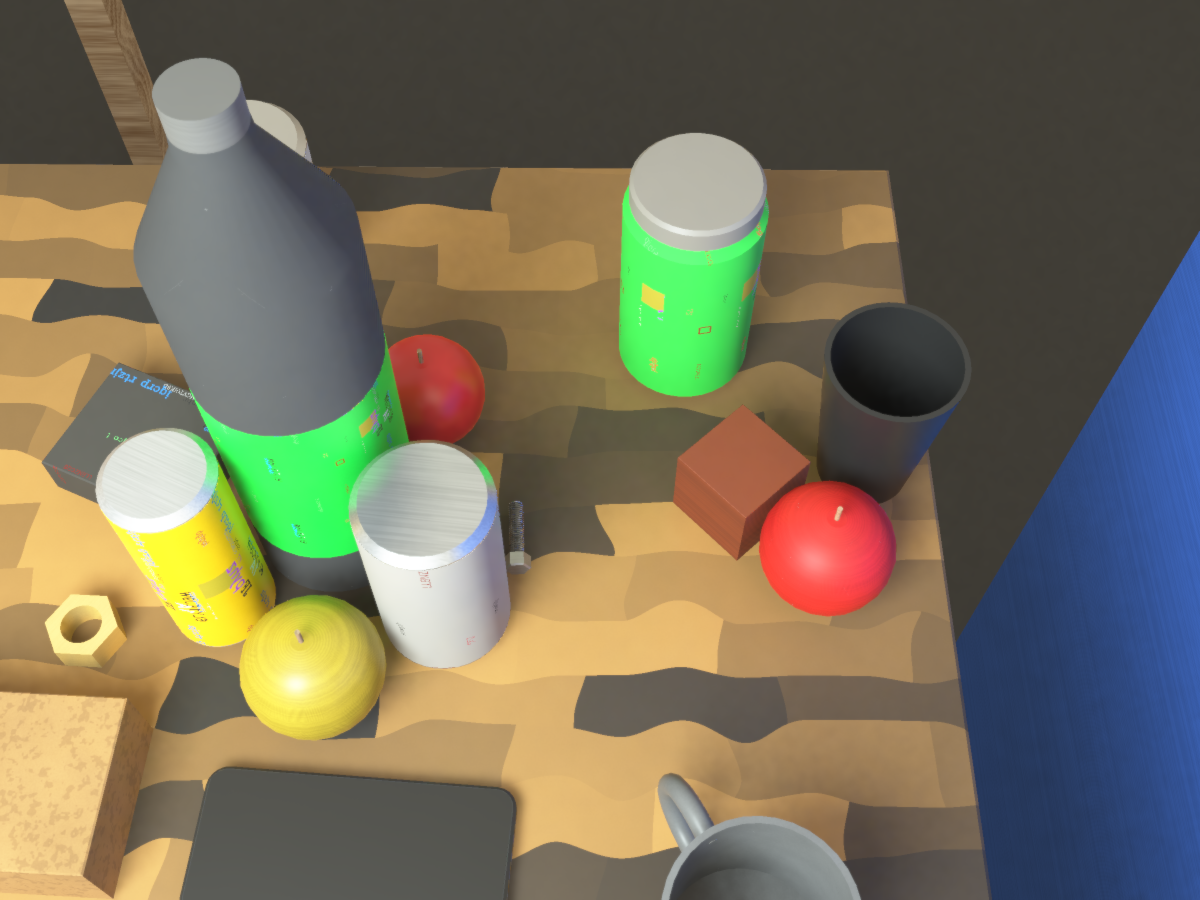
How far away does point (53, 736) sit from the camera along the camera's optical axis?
0.614m

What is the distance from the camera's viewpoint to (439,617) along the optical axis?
622 mm

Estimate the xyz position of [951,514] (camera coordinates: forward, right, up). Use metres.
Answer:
(1.753, 0.461, -0.085)

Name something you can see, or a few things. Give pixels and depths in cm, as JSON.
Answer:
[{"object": "bolt", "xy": [516, 541], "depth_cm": 70.7}, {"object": "mug", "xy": [746, 855], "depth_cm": 60.5}]

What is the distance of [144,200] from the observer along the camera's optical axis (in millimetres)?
840

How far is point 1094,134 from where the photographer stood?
82.93 inches

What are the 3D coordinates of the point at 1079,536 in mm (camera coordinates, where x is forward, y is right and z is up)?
(1149, 413, -74)

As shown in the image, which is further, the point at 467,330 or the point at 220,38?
the point at 220,38

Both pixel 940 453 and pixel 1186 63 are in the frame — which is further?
pixel 1186 63

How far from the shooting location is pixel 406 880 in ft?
2.025

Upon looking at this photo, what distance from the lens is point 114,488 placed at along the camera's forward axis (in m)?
0.579

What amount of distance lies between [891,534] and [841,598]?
0.042m

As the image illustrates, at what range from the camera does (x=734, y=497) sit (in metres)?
0.677

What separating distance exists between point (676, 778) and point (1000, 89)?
183.6cm

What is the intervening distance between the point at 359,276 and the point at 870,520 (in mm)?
281

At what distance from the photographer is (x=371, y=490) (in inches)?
23.36

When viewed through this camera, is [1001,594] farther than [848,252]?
Yes

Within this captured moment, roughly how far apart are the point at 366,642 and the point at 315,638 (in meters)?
0.025
